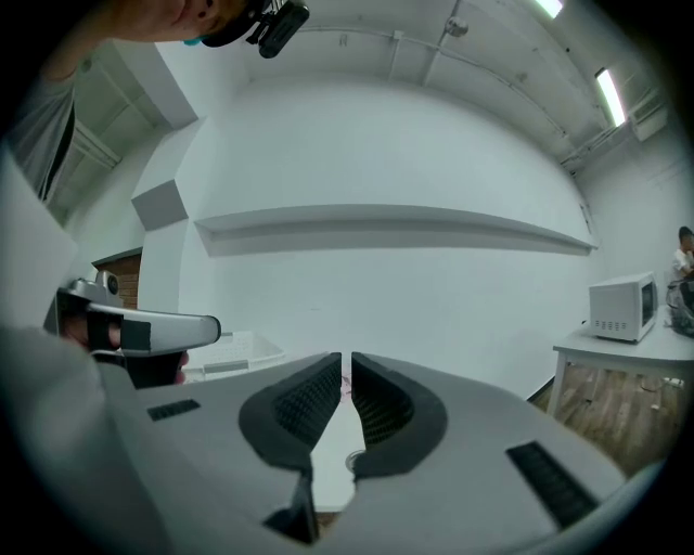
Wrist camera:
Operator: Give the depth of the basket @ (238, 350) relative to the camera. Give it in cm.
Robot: About 49.8cm
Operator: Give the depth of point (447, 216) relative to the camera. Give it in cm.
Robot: About 77.5cm
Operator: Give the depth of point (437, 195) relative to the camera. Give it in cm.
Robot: About 70.3cm
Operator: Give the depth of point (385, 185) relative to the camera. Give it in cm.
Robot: About 68.8cm
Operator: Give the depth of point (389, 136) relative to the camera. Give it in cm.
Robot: About 75.5cm
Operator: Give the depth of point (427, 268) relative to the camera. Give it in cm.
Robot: About 80.8cm
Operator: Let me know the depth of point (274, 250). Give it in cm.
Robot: About 77.1cm
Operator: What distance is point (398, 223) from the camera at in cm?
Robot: About 83.5cm
